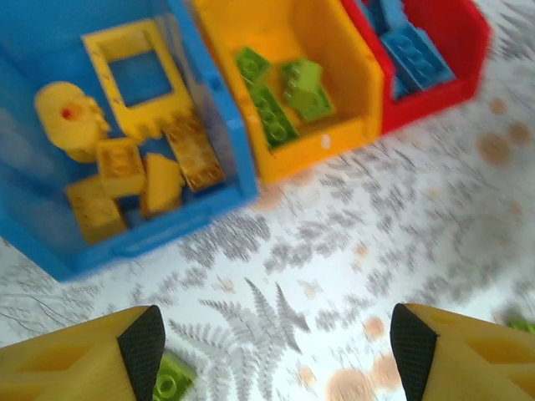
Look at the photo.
**Question:** Up or down in the image: which way must the orange-yellow bin at (287, 31) move to reach the orange-yellow brick at (121, 171)?
**Answer:** down

**Question:** Toward which side of the frame must the orange-yellow bin at (287, 31) be moved to get to the orange-yellow brick at (121, 171)? Say left or right.
**Answer:** left

**Question:** In the camera view, which horizontal direction from the gripper is the lime green rectangular plastic brick at (253, 67) in?
**Answer:** left

**Question:** To place the orange-yellow brick at (121, 171) at the lime green rectangular plastic brick at (253, 67), would a person move it down or up in the picture?
**Answer:** up

